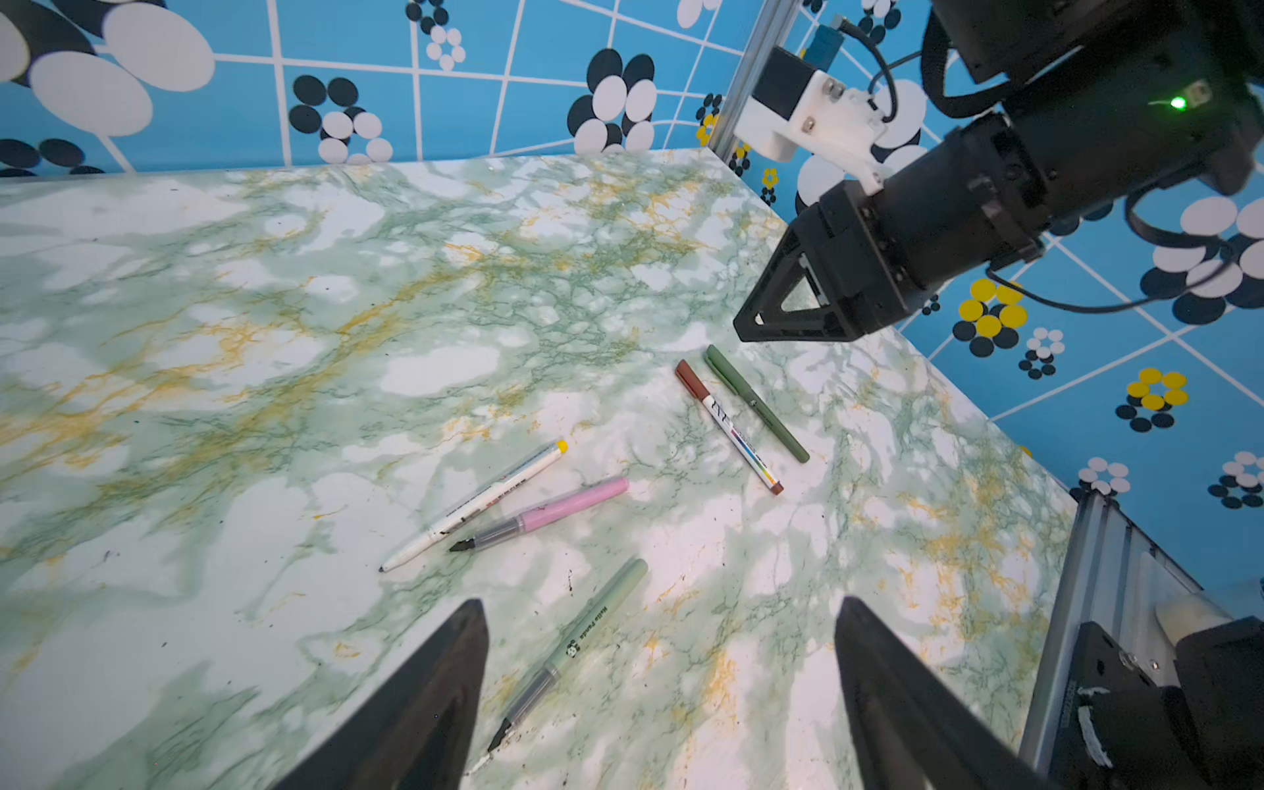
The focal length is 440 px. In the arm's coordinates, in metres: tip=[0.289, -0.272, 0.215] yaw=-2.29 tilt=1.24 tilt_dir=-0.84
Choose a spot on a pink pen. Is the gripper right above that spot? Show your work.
Pink pen: at (581, 500)
Where the gripper would land: (520, 732)
Offset right in the picture ≈ 0.016 m
Offset up in the picture ≈ 0.119 m
Picture right, in the arm's axes = (cos(yaw), sin(yaw)) = (cos(-2.29), sin(-2.29)) = (-0.659, -0.752)
Picture up, in the arm's axes = (-sin(yaw), cos(yaw)) = (0.752, -0.659)
Move = offset right * picture right + offset up * picture up = 0.016 * (-0.659, -0.752) + 0.119 * (0.752, -0.659) = (0.079, -0.090) m
New position = tip + move = (0.289, -0.272) + (0.079, -0.090) = (0.368, -0.362) m
Distance to move = sqrt(0.079^2 + (-0.090)^2) = 0.120 m
Lined up (within 0.02 m)? 0.120 >= 0.02, so no
